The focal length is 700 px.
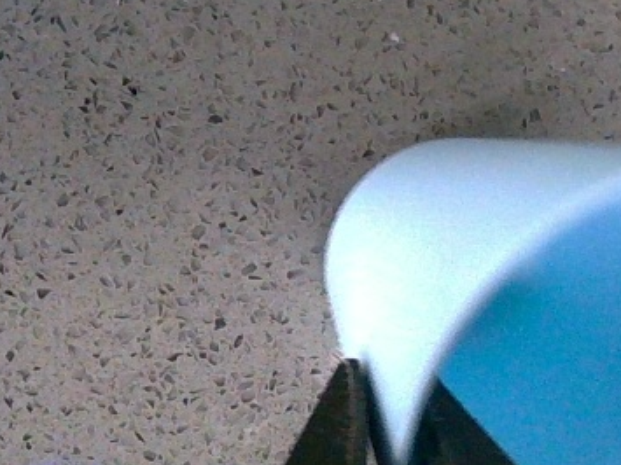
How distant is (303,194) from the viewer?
0.565 ft

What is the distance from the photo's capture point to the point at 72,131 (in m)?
0.164

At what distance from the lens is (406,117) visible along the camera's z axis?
0.176 m

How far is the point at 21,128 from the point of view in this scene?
16.2cm

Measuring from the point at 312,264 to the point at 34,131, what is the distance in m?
0.072

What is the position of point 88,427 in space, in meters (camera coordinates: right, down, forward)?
(-0.053, 0.046, 0.165)

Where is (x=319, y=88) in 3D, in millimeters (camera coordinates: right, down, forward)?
(2, -35, 172)

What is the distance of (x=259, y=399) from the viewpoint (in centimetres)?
17.2

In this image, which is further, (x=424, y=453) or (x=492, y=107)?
(x=492, y=107)

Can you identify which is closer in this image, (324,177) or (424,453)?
(424,453)

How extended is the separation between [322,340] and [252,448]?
3.2cm

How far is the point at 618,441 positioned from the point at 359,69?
0.102 meters

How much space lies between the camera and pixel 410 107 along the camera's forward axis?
0.176 m

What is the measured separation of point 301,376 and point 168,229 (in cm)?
4.9

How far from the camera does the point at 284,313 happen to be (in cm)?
17.2

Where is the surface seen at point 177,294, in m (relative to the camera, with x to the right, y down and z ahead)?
(-0.032, 0.015, 0.168)

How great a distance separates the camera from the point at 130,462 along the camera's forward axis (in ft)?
0.548

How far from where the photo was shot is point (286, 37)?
171mm

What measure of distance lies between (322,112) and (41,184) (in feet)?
0.226

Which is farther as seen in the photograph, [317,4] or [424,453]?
[317,4]
